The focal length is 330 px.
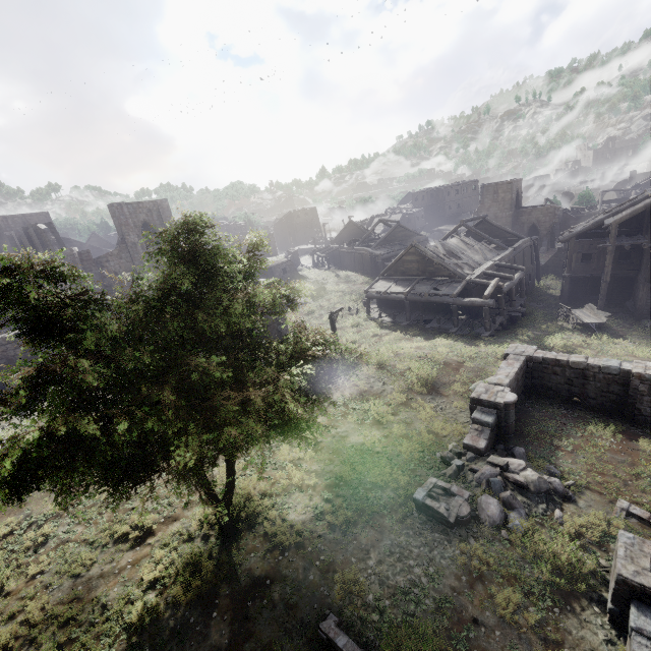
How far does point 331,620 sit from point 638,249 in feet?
109

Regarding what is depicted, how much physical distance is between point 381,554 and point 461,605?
2240mm

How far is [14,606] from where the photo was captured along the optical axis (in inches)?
352

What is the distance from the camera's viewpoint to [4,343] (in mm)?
23125

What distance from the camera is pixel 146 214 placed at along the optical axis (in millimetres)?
35969

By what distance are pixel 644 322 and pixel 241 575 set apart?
100ft

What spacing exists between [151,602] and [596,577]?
1187 cm

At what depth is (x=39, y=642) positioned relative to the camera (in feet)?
26.8

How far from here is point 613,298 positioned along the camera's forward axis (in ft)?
97.0

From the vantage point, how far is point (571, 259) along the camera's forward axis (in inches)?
1124

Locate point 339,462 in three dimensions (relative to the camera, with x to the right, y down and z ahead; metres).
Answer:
(0.57, 5.72, 13.60)

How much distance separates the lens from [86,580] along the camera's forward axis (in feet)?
31.6

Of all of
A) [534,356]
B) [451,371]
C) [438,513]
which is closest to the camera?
[438,513]

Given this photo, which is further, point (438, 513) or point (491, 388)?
point (491, 388)

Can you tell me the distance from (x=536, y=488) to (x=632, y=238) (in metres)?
25.1

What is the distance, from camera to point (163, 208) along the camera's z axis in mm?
37031

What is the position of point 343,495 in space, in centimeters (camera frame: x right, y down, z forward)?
(65, 623, 1190)

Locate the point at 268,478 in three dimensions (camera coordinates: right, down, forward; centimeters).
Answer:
(-230, 613, 1302)

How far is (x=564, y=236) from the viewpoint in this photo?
28.3 meters

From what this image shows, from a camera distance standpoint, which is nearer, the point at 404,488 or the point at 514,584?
the point at 514,584

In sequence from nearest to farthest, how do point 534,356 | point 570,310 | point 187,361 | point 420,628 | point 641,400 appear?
point 187,361, point 420,628, point 641,400, point 534,356, point 570,310

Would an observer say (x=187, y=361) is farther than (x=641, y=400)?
No

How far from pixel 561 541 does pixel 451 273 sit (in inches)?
808
